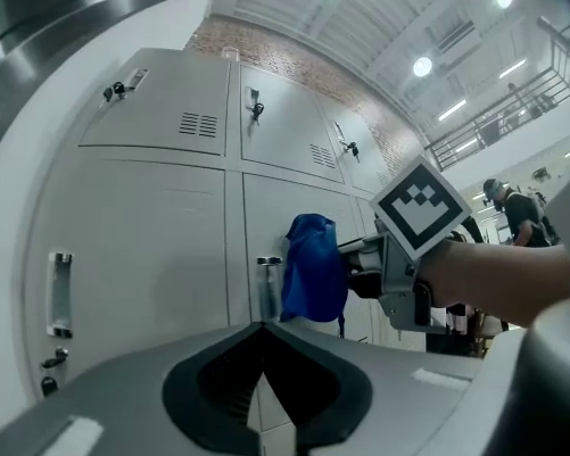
Q: Is the spot at column 182, row 96 further away from the camera than the cloth at column 314, row 272?
A: Yes.
Q: Camera-to-spot at column 242, row 321 range?
A: 20.2 centimeters.
Q: Depth of the spot at column 197, row 320 from the viewer?
A: 17.5 centimeters.
Q: I want to know how far the spot at column 154, row 330 is from the cloth at column 314, row 272.
A: 19.9 centimeters.
Q: Please tell me the depth of the spot at column 174, row 263 as seen from the camera.
A: 18.5 centimeters.
Q: Could you figure out which of the spot at column 381, row 124 and the spot at column 154, row 330 is farther away?
A: The spot at column 381, row 124.
